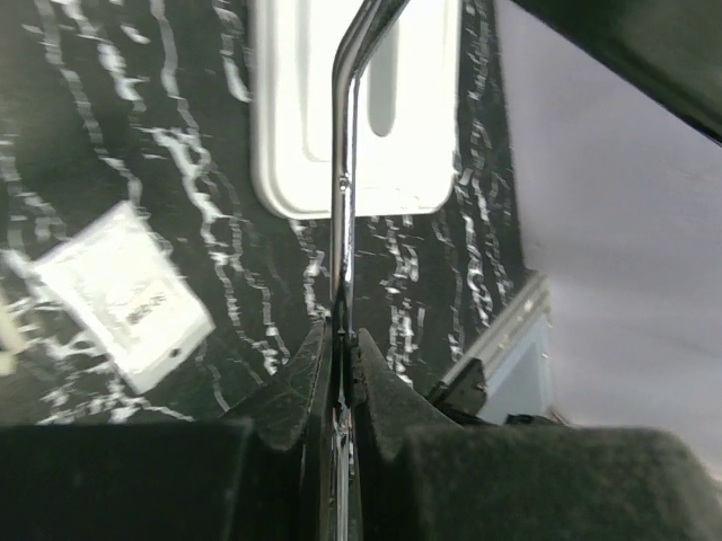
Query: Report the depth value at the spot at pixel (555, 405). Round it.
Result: ~80 centimeters
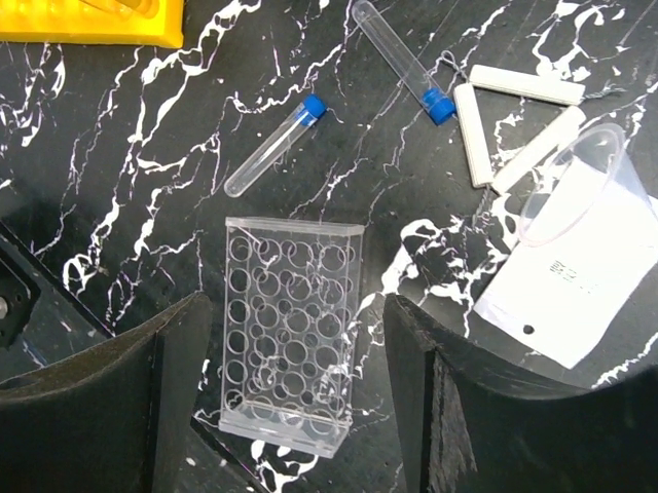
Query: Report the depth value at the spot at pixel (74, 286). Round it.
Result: ~35 centimeters
